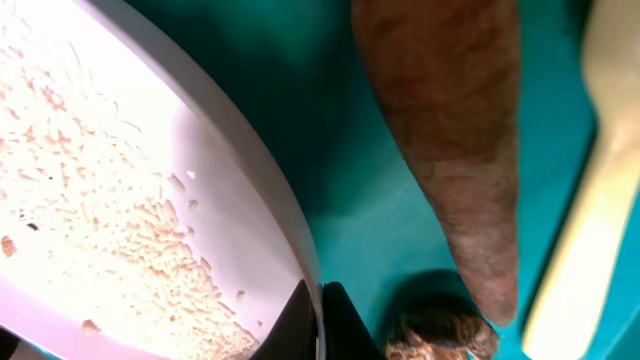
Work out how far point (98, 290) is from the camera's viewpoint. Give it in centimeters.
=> 14.5
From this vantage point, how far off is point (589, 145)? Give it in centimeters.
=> 8.0
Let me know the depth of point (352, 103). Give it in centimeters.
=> 8.5
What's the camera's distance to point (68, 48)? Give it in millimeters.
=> 90
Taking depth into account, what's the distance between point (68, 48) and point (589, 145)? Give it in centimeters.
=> 14.1
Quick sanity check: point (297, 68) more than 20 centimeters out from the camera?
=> No
